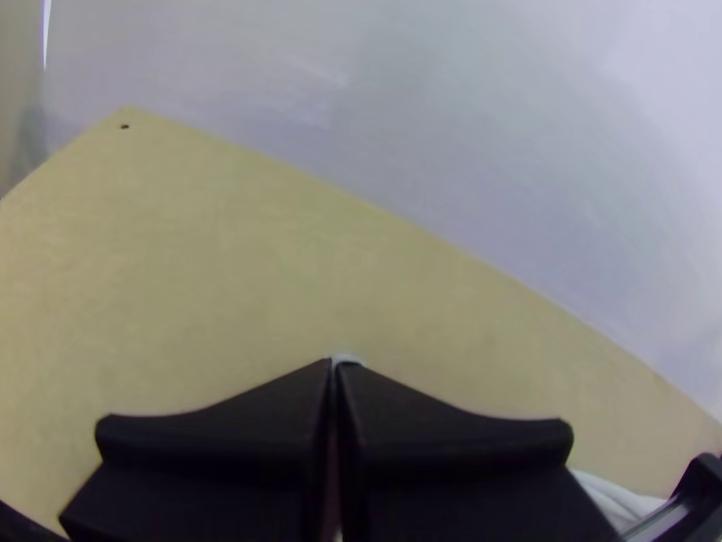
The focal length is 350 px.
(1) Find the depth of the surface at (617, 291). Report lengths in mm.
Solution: 358 millimetres
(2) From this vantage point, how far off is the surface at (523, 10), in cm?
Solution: 20.0 centimetres
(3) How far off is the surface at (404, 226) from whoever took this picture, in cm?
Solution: 22.9 centimetres
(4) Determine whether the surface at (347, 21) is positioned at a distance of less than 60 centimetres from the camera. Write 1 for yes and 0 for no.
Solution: 1
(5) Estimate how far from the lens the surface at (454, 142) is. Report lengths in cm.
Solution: 30.3 centimetres
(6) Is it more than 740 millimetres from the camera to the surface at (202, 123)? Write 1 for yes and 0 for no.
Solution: 0
